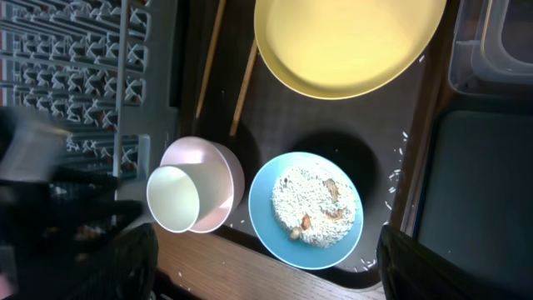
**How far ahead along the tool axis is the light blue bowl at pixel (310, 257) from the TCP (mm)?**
140

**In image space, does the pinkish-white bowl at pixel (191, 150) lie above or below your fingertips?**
above

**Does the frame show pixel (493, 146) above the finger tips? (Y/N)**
Y

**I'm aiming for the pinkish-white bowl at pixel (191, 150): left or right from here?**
left

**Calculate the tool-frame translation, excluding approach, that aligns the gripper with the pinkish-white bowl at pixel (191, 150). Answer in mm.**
left: 91 and down: 70

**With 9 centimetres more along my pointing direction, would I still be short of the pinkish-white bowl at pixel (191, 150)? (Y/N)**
Y

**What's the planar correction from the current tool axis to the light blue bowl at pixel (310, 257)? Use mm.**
right: 48 and down: 153

